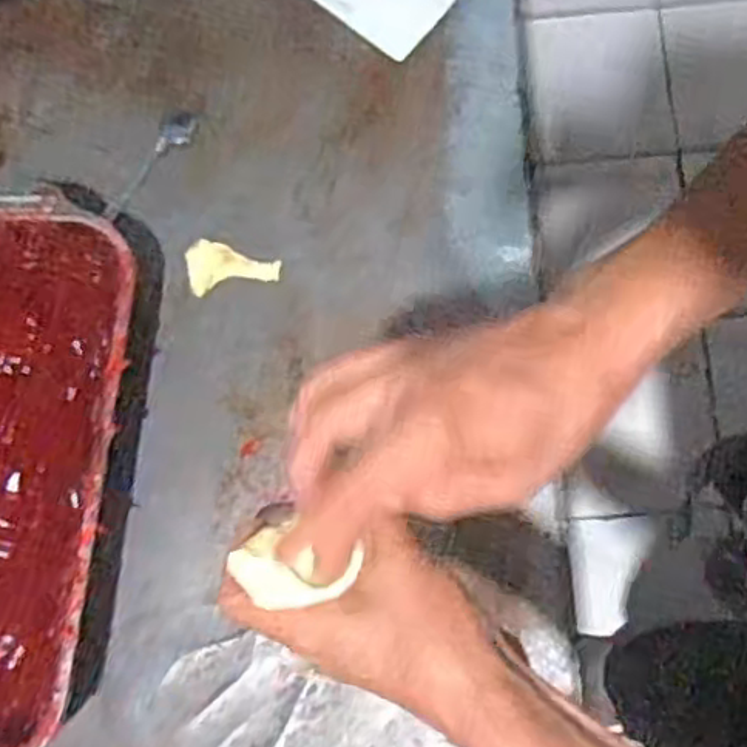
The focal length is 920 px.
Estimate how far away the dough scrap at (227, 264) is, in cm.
72.9
